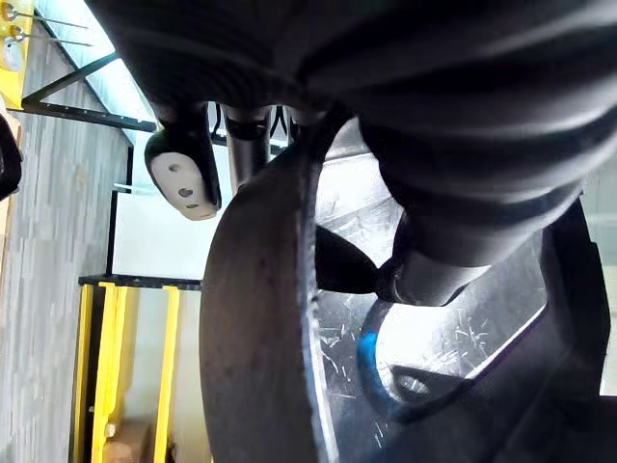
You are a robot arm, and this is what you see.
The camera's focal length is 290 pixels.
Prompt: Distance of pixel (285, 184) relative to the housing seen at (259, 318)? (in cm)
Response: Estimated: 3.6 cm.

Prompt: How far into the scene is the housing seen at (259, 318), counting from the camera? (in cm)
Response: I'd estimate 7.4 cm.

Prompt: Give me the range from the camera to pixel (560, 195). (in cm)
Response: Looks like 6.5 cm.

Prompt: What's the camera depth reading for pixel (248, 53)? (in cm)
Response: I'd estimate 6.4 cm.

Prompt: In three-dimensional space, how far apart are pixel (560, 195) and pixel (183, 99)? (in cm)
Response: Around 9.6 cm, point to point.

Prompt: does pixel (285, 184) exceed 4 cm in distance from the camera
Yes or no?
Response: yes

